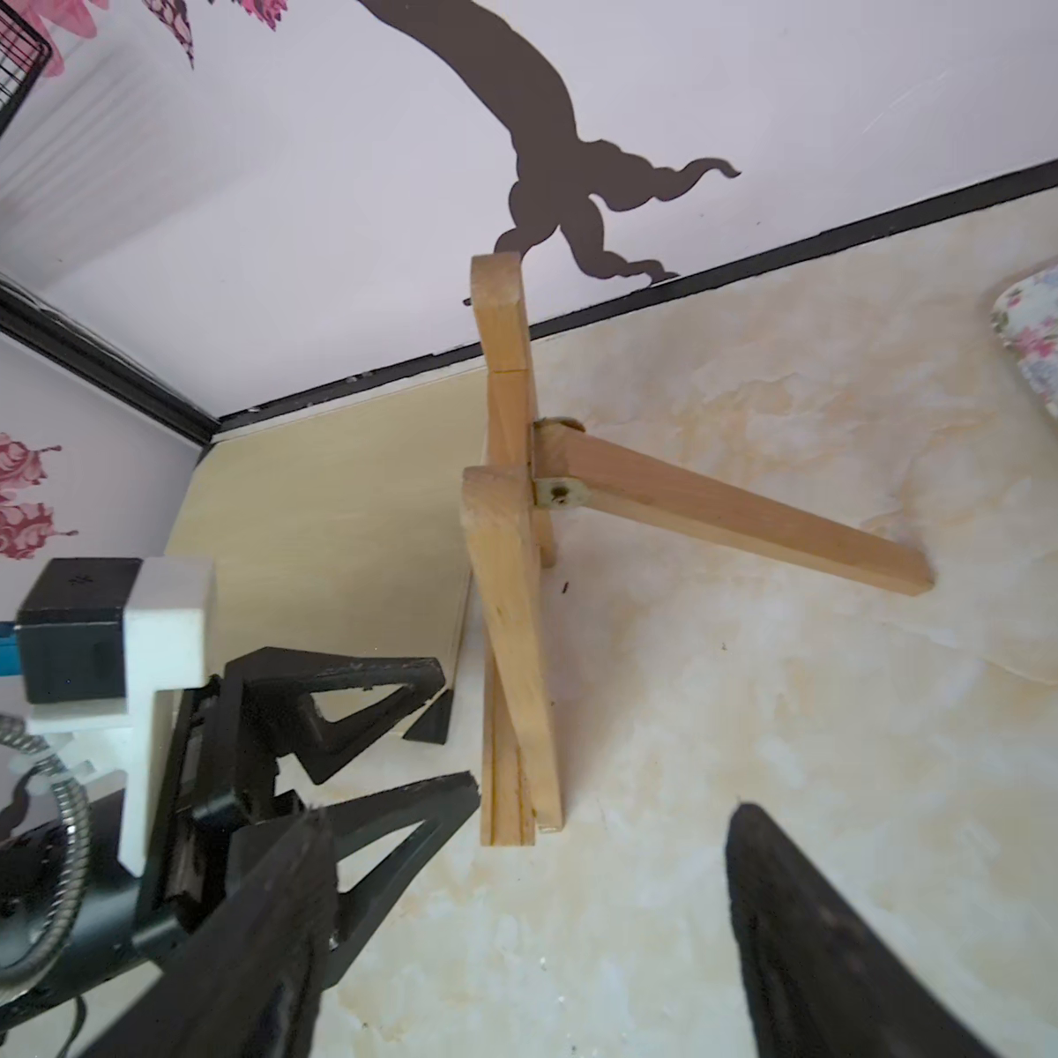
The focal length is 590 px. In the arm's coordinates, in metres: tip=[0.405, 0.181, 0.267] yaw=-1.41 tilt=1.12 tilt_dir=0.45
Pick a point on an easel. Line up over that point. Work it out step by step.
Easel: at (547, 468)
Going straight down, the gripper lands at: (803, 898)
Error right in the picture ≈ -0.016 m
Error up in the picture ≈ 0.099 m
Picture right, in the arm's axes = (cos(yaw), sin(yaw)) = (cos(-1.41), sin(-1.41)) = (0.160, -0.987)
Picture up, in the arm's axes = (-sin(yaw), cos(yaw)) = (0.987, 0.160)
Move = error right × picture right + error up × picture up = -0.016 × (0.160, -0.987) + 0.099 × (0.987, 0.160) = (0.095, 0.032) m
New position = tip + move = (0.405, 0.181) + (0.095, 0.032) = (0.500, 0.213) m
Length of the move = √(0.095² + 0.032²) = 0.100 m
Lined up already (within 0.02 m)? 0.100 ≥ 0.02, so no
